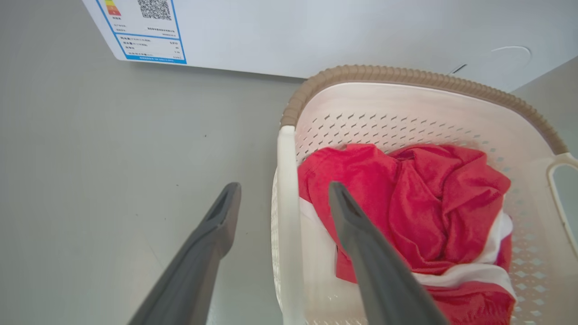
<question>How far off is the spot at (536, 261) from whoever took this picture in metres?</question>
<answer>Approx. 0.216 m.</answer>
